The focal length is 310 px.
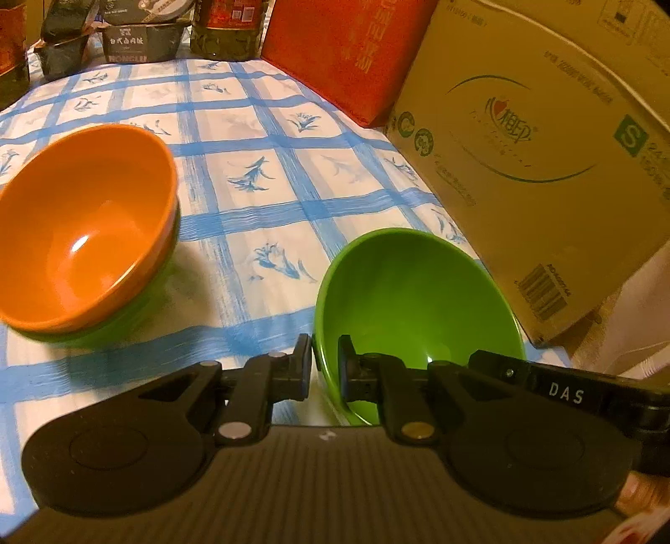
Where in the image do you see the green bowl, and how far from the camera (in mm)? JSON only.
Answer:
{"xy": [415, 301], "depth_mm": 225}

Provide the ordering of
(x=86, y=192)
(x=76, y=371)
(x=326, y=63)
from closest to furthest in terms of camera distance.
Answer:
(x=76, y=371) < (x=86, y=192) < (x=326, y=63)

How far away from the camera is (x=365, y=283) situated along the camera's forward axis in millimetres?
207

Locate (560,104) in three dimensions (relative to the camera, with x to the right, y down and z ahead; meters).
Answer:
(0.229, -0.157, 0.210)

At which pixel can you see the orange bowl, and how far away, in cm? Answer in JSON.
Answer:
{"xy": [84, 226], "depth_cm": 19.2}

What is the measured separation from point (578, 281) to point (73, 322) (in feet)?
1.293

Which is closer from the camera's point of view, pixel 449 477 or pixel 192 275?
pixel 449 477

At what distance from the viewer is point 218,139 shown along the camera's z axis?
0.349 metres

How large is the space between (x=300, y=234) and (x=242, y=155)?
0.133m

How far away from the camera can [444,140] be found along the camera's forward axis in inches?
14.72

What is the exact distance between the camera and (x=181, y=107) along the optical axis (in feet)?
1.220

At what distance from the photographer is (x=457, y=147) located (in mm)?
354

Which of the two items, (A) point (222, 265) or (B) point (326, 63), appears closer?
(A) point (222, 265)

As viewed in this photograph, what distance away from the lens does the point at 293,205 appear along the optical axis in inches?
12.43

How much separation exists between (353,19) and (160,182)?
1.351ft

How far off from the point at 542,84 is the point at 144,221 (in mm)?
383

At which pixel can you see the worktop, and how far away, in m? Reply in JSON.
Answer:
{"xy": [268, 209], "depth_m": 0.303}

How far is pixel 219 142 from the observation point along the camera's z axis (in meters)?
0.346

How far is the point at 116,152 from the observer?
0.178 m

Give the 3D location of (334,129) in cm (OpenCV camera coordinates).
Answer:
(1.2, -19.8, 42.6)
